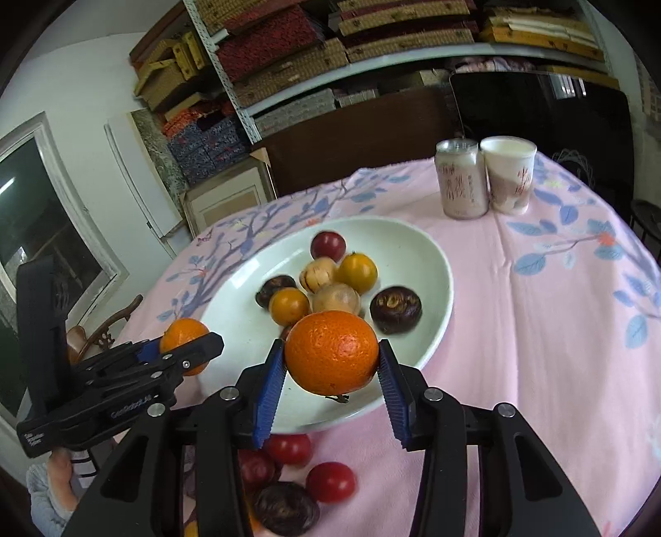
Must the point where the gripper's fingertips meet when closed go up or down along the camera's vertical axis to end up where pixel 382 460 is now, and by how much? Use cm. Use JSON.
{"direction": "down", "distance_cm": 7.8}

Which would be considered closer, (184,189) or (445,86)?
(445,86)

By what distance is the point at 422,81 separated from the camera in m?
0.746

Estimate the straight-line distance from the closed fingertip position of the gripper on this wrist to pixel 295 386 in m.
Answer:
0.083

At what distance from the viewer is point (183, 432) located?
2.27 inches

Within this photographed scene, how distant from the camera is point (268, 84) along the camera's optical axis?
83.7cm

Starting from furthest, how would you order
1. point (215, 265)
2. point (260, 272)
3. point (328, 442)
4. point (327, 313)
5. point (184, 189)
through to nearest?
point (184, 189), point (215, 265), point (260, 272), point (328, 442), point (327, 313)

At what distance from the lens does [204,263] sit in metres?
0.476

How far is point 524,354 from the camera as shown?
5.47 inches

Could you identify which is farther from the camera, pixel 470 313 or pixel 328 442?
pixel 470 313

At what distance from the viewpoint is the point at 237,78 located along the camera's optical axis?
771 millimetres

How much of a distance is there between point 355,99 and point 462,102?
45.1 centimetres

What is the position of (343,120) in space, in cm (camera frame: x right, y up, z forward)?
(4.9, 66.8, 90.5)

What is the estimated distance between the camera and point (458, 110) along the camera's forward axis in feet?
2.249

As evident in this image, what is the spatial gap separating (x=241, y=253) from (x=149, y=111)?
4.978 feet

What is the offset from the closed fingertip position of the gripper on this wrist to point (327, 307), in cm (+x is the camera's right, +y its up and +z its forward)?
(-0.5, 1.6, 7.3)

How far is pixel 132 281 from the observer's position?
1.050 m

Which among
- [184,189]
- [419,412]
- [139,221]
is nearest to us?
[419,412]

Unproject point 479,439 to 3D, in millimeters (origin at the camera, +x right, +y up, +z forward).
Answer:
(46, -50, 59)

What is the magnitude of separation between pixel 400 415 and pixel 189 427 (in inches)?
2.61

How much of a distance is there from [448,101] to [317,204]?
2.592 ft

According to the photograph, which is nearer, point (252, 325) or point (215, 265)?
point (252, 325)

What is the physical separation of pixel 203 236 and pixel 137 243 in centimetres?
86.4

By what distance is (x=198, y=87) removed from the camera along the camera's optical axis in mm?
1030

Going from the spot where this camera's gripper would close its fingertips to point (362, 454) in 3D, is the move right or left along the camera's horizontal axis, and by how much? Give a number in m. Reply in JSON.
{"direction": "right", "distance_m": 0.019}

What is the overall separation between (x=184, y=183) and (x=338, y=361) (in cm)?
171.0

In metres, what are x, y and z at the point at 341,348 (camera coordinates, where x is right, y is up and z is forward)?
(0.004, -0.028, 0.103)
